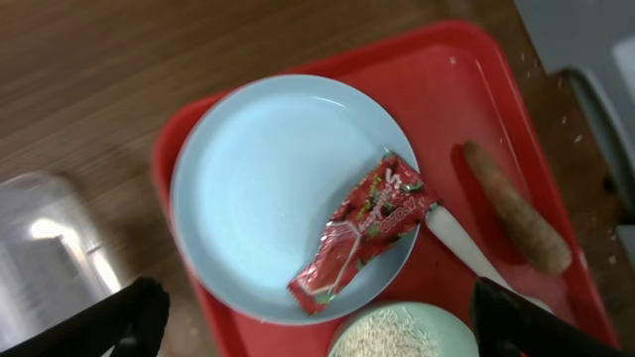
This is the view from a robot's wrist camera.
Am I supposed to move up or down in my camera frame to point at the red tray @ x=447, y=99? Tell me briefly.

In the picture, up.

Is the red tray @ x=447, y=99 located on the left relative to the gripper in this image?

no

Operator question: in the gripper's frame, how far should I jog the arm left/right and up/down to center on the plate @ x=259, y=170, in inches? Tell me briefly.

It's 1.8 inches to the left and 1.4 inches down.

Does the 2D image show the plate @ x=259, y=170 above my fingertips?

Yes.

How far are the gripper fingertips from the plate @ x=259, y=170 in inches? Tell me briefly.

The fingertips are 6.9 inches from the plate @ x=259, y=170.

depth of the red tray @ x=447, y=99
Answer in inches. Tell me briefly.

Its depth is about 11.2 inches.

